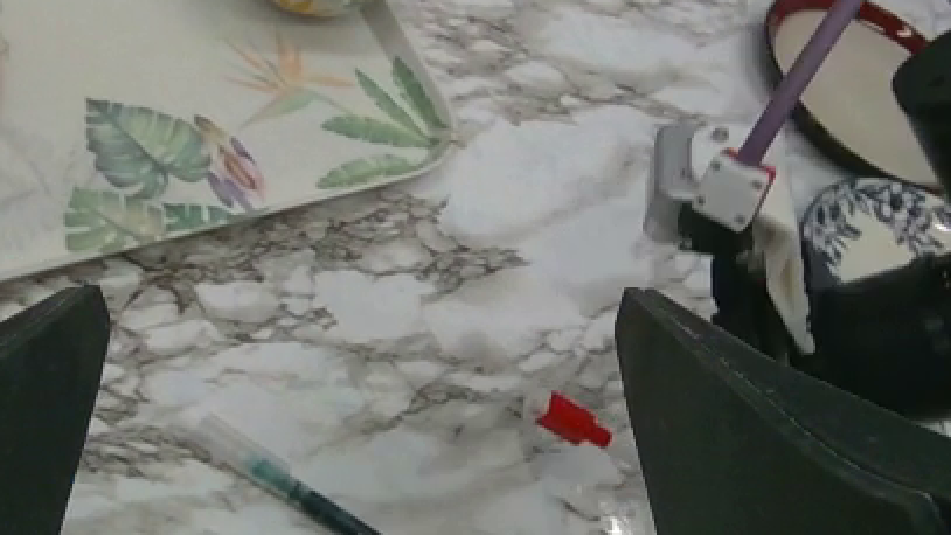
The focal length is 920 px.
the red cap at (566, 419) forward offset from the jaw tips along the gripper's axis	122mm
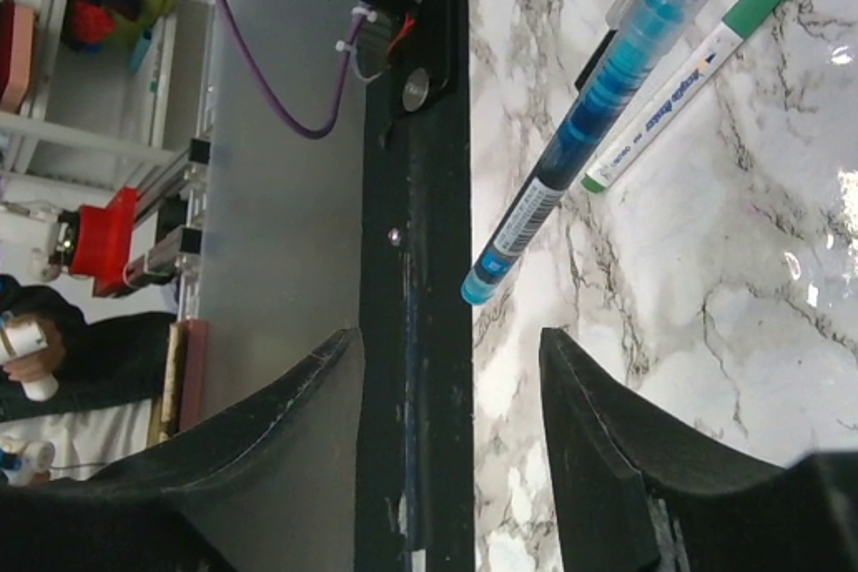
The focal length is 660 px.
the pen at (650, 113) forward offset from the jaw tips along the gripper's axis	152mm
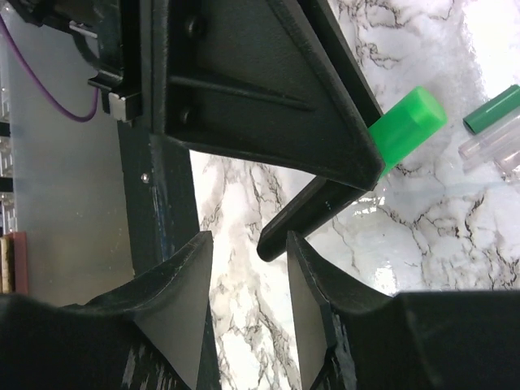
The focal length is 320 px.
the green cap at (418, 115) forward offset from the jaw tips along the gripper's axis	5mm
